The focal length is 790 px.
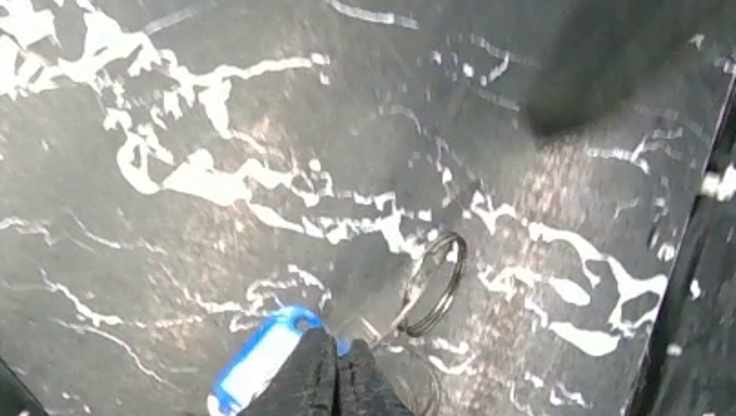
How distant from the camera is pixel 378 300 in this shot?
0.30m

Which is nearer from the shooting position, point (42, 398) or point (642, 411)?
point (42, 398)

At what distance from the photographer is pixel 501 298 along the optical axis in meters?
0.30

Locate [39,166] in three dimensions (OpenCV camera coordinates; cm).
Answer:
(-12.5, -1.5, 29.7)

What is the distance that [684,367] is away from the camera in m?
0.31

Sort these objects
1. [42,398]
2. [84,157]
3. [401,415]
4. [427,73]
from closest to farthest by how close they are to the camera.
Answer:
[401,415] < [42,398] < [84,157] < [427,73]

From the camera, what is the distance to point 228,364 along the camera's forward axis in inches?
11.27

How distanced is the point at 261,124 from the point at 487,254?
3.97 inches

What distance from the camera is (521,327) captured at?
0.987ft

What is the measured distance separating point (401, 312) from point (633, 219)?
0.10 m

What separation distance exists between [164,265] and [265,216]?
1.65 inches

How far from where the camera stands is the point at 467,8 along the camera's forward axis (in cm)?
32.7

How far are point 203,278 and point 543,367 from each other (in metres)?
0.13

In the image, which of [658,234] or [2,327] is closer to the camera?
[2,327]

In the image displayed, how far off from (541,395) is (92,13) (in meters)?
0.23

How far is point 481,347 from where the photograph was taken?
0.30 meters

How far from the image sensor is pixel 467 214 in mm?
308

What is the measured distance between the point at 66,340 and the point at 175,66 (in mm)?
113

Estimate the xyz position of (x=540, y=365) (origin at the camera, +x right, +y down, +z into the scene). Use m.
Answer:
(0.065, 0.060, 0.298)

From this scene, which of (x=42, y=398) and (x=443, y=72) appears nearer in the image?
(x=42, y=398)

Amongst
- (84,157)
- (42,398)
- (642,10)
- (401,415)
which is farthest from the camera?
(84,157)

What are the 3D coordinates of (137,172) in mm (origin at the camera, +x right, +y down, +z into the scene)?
(-88, -13, 300)

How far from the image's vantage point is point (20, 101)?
301 mm
